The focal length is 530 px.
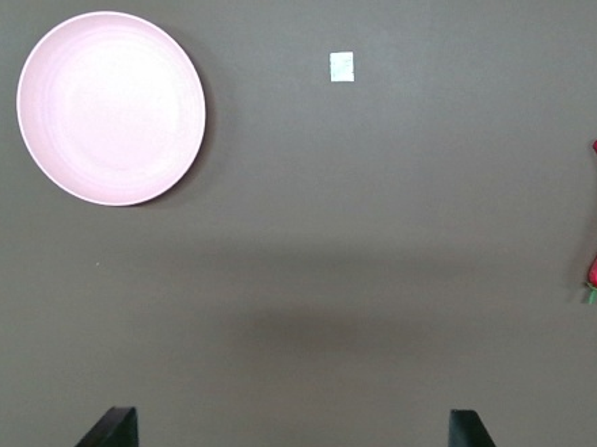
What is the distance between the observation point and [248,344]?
1.994 ft

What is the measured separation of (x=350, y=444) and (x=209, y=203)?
32.6 cm

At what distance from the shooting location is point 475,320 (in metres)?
0.580

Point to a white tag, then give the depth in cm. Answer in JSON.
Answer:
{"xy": [342, 67], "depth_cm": 55.3}

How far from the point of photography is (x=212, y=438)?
24.77 inches

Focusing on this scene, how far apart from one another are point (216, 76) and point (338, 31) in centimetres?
13.8

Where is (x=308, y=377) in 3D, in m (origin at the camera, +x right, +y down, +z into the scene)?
(0.012, 0.178, 0.607)

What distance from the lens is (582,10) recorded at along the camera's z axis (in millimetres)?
522

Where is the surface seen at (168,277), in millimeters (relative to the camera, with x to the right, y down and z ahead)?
(-146, 61, 604)

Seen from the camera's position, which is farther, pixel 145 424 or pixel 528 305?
pixel 145 424

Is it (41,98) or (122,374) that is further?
(122,374)

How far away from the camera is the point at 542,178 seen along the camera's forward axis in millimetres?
552

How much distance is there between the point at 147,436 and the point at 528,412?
44.9cm

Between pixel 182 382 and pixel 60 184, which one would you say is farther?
pixel 182 382

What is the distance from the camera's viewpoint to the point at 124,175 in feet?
1.922

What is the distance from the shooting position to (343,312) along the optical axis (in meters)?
0.592

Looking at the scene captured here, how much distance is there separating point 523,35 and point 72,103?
484mm

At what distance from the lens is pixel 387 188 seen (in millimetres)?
568
